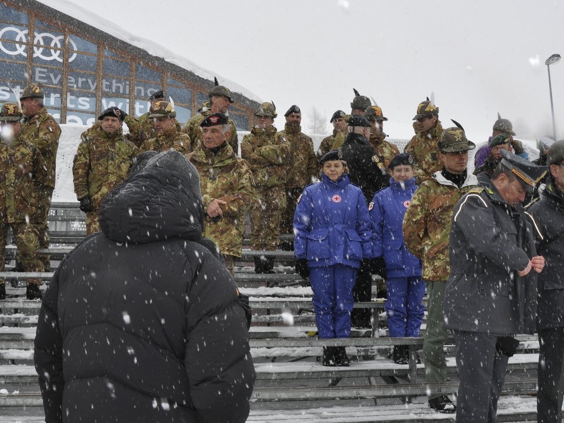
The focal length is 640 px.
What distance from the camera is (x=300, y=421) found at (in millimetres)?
4673

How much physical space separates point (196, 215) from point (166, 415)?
70 centimetres

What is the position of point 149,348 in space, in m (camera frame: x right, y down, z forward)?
(-0.44, 0.45, 2.09)

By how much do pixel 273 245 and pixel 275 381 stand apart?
356cm

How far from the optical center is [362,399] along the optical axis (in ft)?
18.2

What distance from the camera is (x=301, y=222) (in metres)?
6.44

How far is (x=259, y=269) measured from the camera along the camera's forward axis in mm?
8708

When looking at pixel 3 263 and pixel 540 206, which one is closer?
pixel 540 206

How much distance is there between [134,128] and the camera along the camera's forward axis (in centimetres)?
972

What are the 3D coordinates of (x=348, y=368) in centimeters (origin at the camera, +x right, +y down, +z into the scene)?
(59, 140, 569)

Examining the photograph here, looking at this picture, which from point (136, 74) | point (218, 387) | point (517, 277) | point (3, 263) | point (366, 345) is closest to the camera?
point (218, 387)

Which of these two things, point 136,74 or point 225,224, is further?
point 136,74

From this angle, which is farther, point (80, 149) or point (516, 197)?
point (80, 149)

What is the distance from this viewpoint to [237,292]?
90.4 inches

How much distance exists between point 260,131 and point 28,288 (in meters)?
4.33

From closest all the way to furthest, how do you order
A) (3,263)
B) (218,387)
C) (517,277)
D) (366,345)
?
(218,387)
(517,277)
(366,345)
(3,263)

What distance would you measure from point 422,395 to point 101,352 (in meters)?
3.66

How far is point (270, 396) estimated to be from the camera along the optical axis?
4.85 metres

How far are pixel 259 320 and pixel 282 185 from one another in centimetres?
273

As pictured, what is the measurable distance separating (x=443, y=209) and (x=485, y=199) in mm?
1311

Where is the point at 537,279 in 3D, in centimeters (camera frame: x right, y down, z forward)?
(188, 50, 472)

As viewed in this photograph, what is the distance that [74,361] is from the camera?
2.16m

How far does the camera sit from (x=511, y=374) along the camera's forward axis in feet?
20.8
